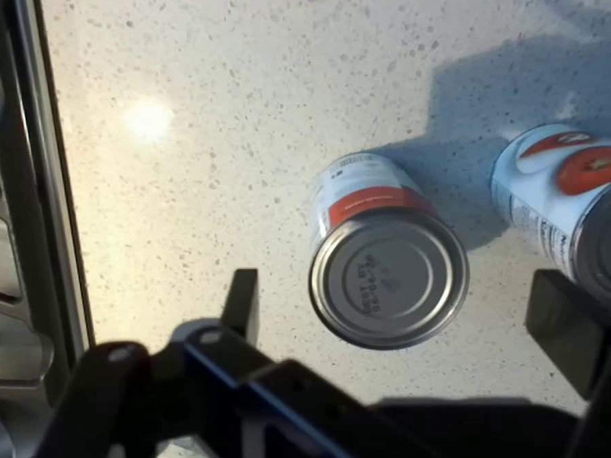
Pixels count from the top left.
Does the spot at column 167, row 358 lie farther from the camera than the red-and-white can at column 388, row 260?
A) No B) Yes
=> A)
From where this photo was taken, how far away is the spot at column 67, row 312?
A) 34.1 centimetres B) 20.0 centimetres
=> A)
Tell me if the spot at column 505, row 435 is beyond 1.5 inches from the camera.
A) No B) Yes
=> B)
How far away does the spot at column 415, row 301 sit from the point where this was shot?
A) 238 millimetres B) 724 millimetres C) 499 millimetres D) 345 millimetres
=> A)
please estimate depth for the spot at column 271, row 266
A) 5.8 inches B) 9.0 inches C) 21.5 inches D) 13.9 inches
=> D)
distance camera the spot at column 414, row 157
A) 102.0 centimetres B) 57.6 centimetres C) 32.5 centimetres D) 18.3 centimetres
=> C)
